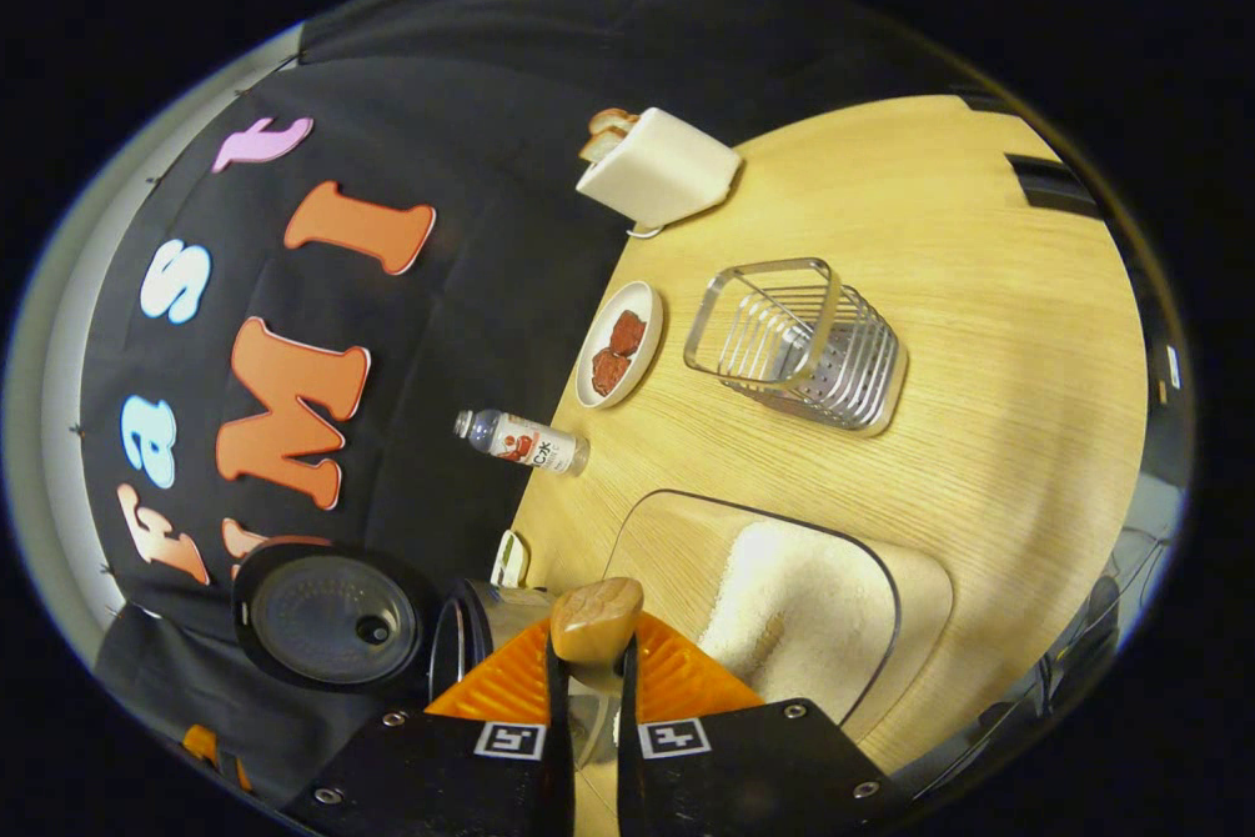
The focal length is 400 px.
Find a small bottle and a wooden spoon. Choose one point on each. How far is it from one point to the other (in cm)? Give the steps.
Small bottle: at (522, 441), depth ~ 52.3 cm
Wooden spoon: at (597, 616), depth ~ 10.4 cm
Offset in the image plane ~ 10.3 cm
Depth offset = 52.3 - 10.4 = 41.9 cm
Distance = sqrt(offset in the image plane**2 + depth offset**2) = sqrt(10.3**2 + 41.9**2) = 43.1 cm
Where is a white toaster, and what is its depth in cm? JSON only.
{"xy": [659, 168], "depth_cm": 36.0}
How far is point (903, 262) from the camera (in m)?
0.191
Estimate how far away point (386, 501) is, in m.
0.742
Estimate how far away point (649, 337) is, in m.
0.481
